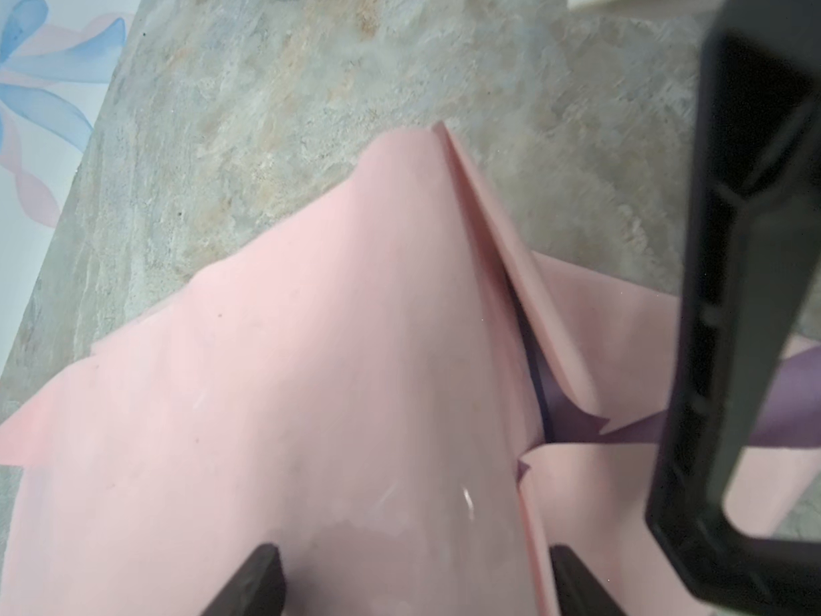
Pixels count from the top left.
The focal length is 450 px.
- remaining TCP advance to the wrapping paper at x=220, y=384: 42mm
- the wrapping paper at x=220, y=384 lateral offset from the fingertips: left by 56mm
